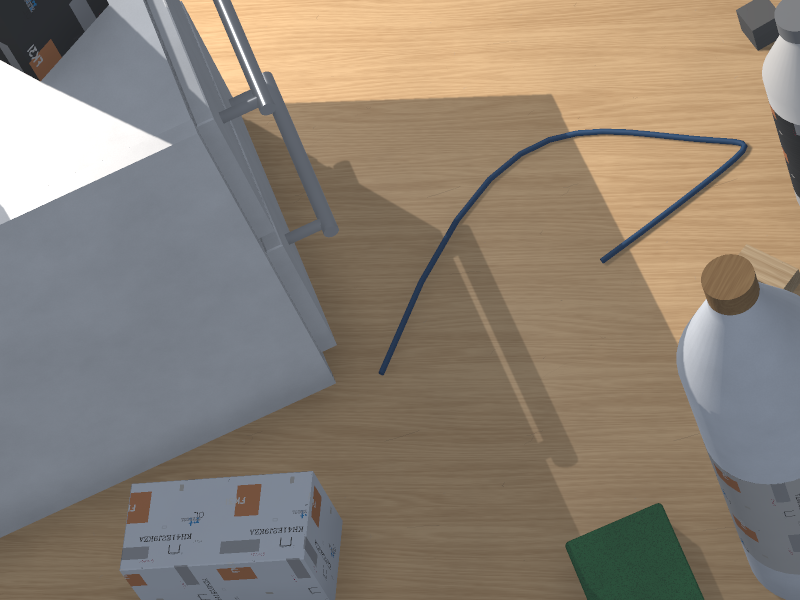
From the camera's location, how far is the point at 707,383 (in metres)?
1.68

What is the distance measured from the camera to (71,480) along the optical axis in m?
2.04

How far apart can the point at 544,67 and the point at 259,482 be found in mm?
407

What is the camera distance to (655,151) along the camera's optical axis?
2084mm

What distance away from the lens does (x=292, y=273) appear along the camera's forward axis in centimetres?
197.5

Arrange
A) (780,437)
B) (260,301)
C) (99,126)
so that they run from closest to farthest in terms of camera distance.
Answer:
(780,437) < (99,126) < (260,301)

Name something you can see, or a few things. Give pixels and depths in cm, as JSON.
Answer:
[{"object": "cube", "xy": [758, 22], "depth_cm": 209.1}, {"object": "box", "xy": [232, 539], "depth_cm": 192.1}]

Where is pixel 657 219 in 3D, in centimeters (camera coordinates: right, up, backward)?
(17.7, 5.5, -204.8)

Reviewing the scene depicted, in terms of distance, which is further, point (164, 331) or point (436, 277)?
point (436, 277)

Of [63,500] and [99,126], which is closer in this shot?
[99,126]

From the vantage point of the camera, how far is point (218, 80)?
2.09 meters

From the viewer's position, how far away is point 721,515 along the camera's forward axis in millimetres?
1914

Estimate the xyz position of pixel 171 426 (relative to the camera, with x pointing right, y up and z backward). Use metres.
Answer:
(-0.155, -0.086, -2.026)

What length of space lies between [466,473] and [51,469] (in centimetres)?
28.3

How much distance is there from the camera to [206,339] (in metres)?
1.97

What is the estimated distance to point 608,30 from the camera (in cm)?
215.4

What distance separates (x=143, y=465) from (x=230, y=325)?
5.68 inches

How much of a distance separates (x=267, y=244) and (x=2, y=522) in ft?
0.92
